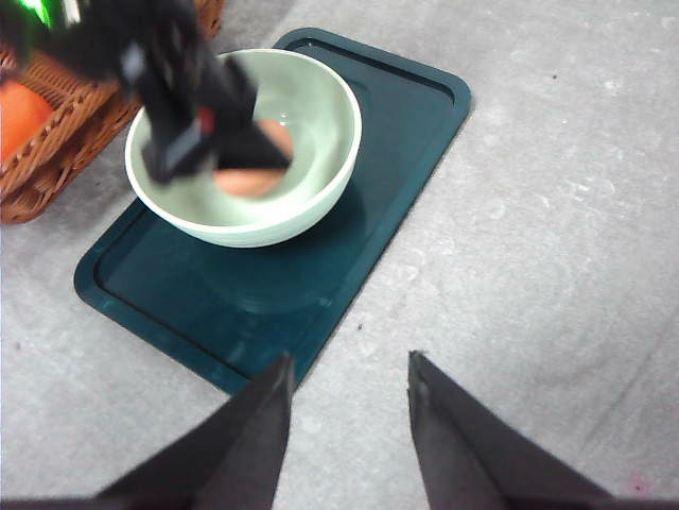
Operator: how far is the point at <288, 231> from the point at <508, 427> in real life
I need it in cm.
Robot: Approx. 18.3 cm
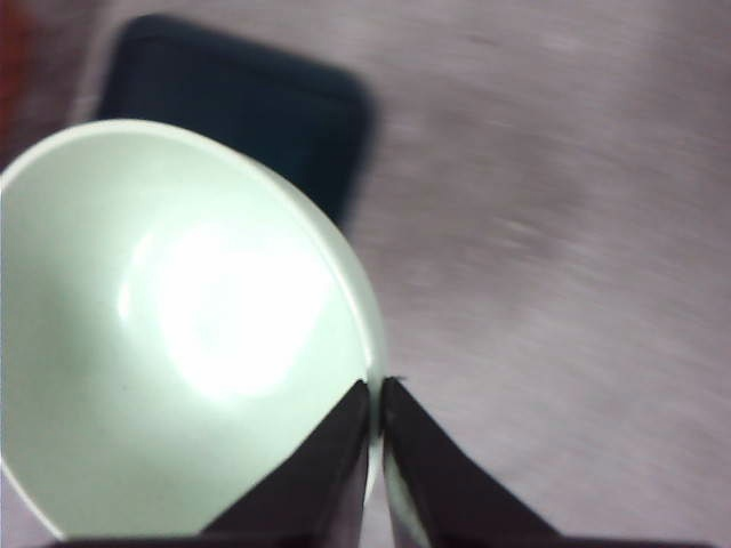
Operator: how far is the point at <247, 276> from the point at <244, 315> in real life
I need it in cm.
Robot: Approx. 1.4 cm
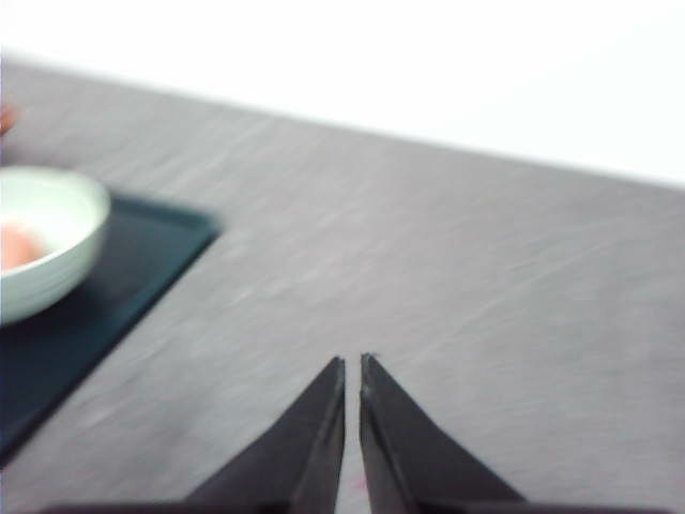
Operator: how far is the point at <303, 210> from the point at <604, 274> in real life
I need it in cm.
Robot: Approx. 28.5 cm
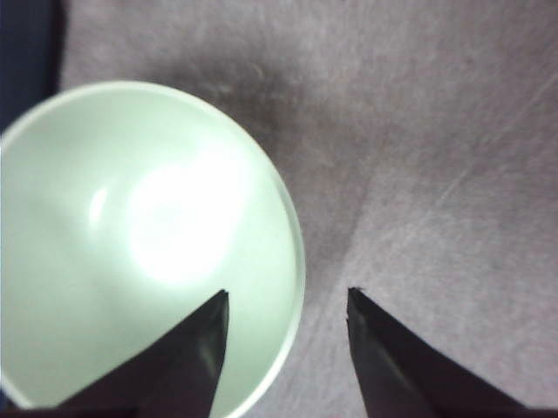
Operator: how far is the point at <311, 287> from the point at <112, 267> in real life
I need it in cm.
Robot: Approx. 10.4 cm
